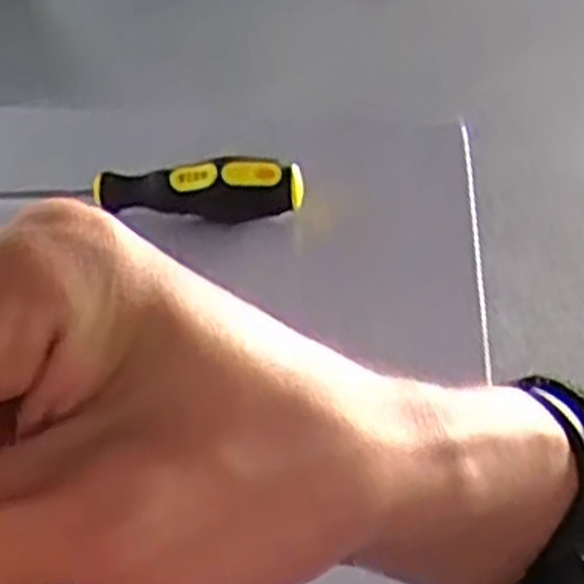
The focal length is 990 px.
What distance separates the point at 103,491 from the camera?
0.490 ft

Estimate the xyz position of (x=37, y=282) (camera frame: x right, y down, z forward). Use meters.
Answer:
(-0.039, -0.002, 0.148)

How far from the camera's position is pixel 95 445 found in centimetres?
15.4

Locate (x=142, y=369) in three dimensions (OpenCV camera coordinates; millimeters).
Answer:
(-24, 12, 157)

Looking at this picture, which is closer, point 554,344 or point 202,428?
point 202,428

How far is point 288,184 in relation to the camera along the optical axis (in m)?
0.510

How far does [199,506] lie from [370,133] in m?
1.643

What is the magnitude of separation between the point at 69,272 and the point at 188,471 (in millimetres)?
36

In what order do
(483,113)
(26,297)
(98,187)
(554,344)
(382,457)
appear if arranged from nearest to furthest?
(26,297) → (382,457) → (98,187) → (554,344) → (483,113)

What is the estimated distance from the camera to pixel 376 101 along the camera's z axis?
5.803 ft

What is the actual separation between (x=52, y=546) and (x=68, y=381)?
0.025 meters

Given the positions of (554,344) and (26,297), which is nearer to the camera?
(26,297)

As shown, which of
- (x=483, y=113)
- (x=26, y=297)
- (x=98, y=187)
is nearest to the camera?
(x=26, y=297)

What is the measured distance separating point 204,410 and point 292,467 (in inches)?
0.78

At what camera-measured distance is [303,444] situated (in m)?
0.170

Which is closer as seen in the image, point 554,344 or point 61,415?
point 61,415

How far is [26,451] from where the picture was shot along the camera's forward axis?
6.05 inches

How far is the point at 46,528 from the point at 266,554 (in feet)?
0.131

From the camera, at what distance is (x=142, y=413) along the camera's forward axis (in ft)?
0.510

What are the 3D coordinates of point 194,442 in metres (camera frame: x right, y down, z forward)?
(-0.016, 0.024, 0.157)

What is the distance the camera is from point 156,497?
0.152 metres

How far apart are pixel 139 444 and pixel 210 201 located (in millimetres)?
368

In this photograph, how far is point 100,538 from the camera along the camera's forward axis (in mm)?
149
